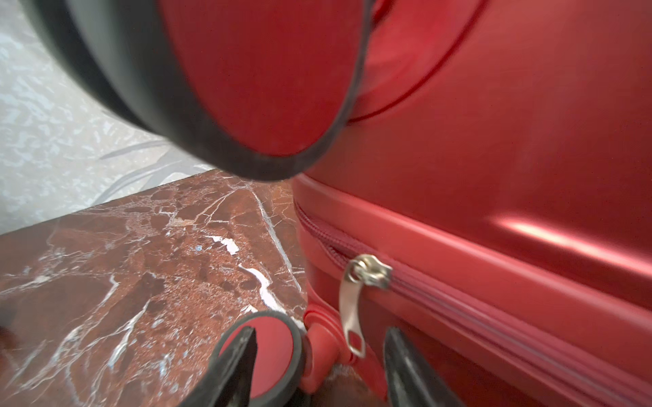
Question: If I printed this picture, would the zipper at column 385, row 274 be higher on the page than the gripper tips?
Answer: yes

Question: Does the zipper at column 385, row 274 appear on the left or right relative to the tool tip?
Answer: right

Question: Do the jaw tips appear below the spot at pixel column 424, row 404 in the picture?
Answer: no

